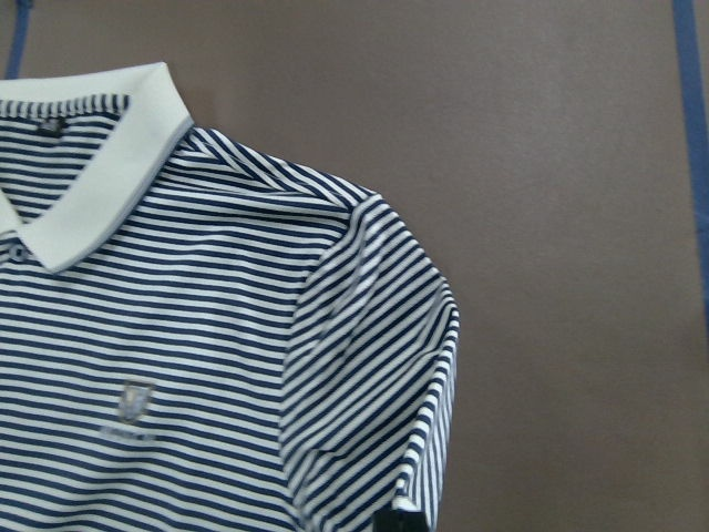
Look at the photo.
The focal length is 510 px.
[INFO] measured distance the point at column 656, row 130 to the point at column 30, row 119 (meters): 0.352
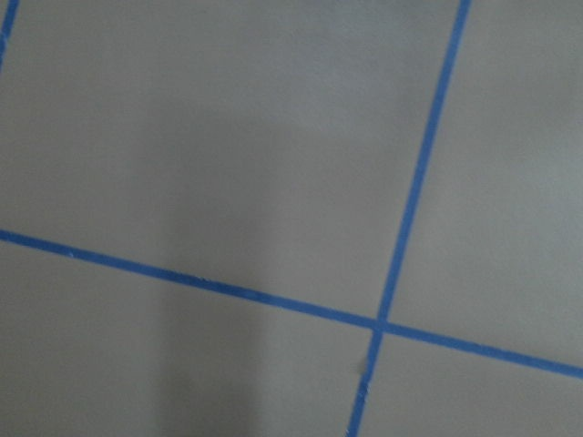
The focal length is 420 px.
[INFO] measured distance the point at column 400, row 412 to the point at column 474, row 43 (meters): 0.344
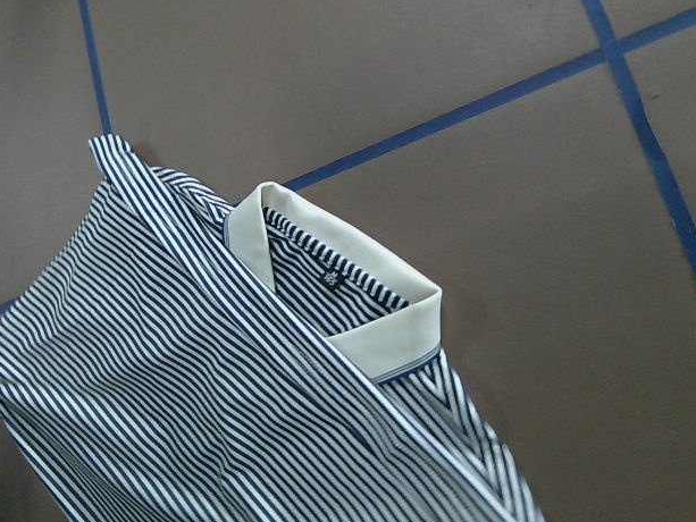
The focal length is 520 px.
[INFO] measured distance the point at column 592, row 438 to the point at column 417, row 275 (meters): 0.140
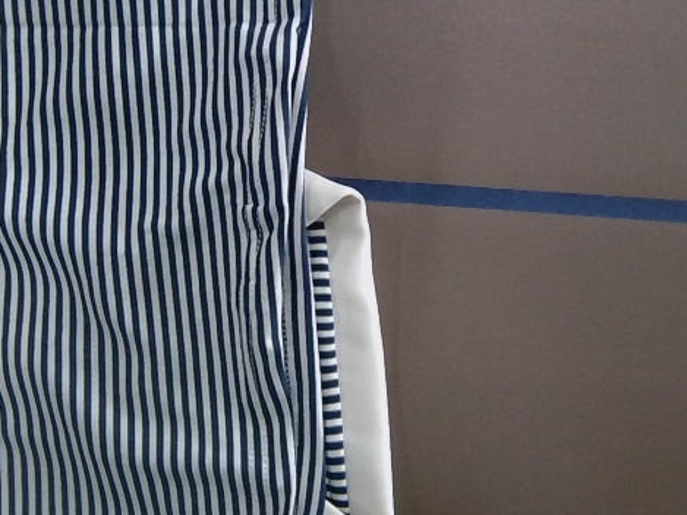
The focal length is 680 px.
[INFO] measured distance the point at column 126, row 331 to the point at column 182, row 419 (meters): 0.046
